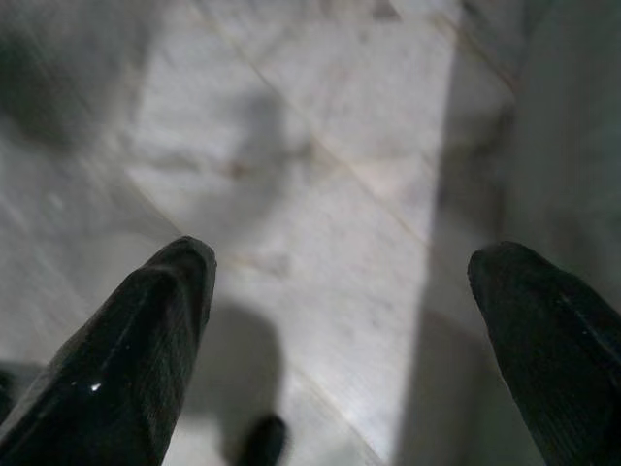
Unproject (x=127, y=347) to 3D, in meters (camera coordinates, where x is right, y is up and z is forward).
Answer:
(-0.028, -0.017, 0.060)

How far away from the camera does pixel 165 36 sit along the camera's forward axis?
812 millimetres

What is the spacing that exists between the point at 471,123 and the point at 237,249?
523 mm

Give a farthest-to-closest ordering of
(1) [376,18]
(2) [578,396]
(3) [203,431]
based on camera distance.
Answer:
(1) [376,18], (3) [203,431], (2) [578,396]

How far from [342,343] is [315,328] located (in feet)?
0.17

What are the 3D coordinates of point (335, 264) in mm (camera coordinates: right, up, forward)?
(42, -57, 699)

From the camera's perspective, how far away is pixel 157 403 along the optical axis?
0.07 m

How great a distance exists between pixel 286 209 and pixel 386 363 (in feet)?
1.04

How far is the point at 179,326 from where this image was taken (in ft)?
0.25

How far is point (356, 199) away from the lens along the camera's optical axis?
72.3 centimetres

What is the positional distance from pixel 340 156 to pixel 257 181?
0.16 metres

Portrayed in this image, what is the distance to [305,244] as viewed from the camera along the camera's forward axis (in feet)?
2.31

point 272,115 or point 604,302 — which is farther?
point 272,115

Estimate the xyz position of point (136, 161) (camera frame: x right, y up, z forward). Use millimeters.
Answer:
(-336, 135, 758)

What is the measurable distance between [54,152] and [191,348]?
0.89 meters

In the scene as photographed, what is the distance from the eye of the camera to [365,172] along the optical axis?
2.411 feet

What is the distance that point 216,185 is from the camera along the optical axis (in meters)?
0.72

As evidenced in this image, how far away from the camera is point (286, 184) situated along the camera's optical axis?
0.72 m

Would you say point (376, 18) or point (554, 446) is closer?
point (554, 446)

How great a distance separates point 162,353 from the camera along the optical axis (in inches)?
2.72

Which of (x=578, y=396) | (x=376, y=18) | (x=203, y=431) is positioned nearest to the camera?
(x=578, y=396)

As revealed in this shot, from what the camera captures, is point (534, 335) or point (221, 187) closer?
point (534, 335)

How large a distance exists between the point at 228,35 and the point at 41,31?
413mm
